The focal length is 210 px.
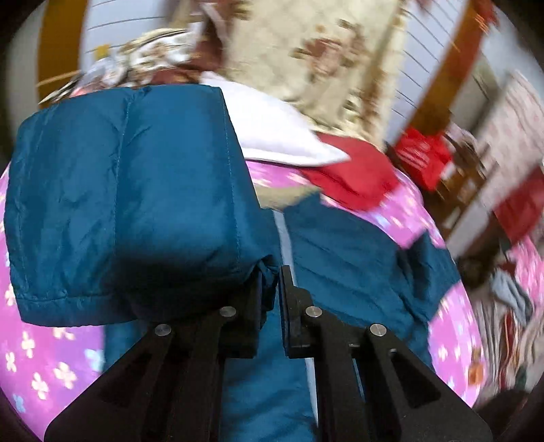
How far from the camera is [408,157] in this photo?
1.016 meters

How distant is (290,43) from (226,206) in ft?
2.615

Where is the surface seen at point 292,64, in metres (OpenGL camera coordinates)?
(0.086, 0.587, -0.614)

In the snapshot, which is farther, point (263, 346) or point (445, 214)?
point (445, 214)

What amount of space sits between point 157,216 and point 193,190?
19 millimetres

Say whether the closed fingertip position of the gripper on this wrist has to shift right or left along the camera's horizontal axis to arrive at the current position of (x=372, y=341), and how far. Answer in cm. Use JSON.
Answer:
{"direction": "right", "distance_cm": 3.5}

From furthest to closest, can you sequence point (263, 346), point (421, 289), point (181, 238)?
1. point (421, 289)
2. point (263, 346)
3. point (181, 238)

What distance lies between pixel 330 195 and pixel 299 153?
0.134m

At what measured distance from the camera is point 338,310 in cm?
28.4

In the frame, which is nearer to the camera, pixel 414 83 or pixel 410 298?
pixel 410 298

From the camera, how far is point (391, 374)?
40 mm

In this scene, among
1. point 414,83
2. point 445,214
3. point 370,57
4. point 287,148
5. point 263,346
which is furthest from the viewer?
point 445,214

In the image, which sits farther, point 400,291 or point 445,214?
point 445,214

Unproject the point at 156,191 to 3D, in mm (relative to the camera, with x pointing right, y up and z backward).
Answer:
(-47, 13, -78)

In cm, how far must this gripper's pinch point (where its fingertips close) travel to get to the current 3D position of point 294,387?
18.7

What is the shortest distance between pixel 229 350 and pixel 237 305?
0.77 inches

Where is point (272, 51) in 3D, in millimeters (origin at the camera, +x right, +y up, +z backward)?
(11, 625, -576)

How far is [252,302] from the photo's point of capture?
0.078 metres

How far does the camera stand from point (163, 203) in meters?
0.077

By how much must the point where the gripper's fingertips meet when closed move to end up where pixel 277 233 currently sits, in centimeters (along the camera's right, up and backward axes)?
(1.4, 1.7, -22.4)

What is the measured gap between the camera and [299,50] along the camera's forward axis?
0.571 m

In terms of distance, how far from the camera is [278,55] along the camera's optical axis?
0.589 m

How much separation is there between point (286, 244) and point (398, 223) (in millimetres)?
412

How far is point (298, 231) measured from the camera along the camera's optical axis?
0.365 metres

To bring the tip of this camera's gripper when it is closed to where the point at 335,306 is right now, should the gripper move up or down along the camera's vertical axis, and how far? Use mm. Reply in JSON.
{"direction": "down", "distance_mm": 92}

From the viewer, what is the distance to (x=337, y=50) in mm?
546
